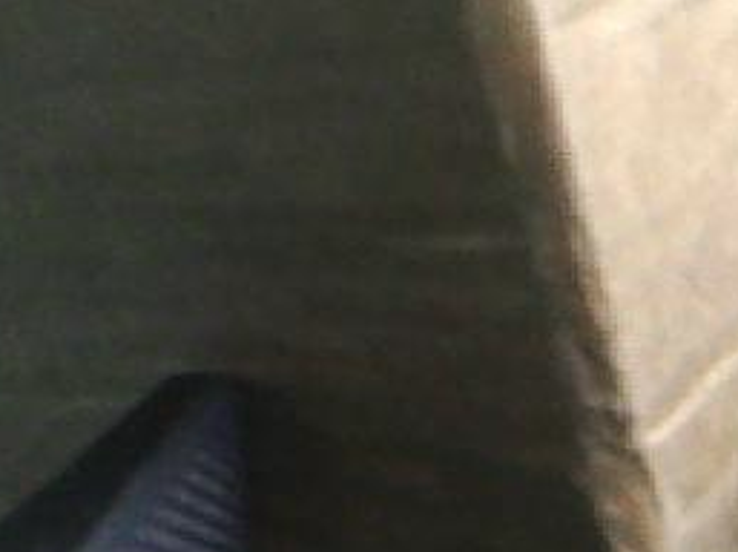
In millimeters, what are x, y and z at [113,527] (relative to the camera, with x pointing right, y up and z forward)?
(-16, -15, 94)

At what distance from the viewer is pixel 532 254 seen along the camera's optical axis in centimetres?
9.7

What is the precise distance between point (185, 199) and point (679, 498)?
0.147 ft

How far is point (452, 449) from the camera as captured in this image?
0.109 meters

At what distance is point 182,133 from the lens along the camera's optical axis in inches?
4.45

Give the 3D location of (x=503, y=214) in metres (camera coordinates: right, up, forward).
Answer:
(0.009, 0.004, 0.097)

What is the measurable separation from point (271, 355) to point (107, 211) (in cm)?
1.9

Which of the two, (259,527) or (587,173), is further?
(259,527)

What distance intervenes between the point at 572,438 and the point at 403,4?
0.033 meters

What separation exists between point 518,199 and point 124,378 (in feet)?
0.161

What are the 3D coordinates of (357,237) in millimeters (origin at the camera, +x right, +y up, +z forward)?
(-1, 3, 106)

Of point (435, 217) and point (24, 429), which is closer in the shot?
point (435, 217)

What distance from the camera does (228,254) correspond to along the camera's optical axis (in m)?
0.115

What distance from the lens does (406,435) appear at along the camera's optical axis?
0.366 feet

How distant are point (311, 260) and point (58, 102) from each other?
2.7 centimetres

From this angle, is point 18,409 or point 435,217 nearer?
point 435,217

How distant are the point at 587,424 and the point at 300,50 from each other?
0.110 feet

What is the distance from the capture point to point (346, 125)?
0.334ft

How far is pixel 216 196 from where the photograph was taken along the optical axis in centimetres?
11.3

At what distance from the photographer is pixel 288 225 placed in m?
0.110

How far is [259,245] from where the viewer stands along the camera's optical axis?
11.3 cm
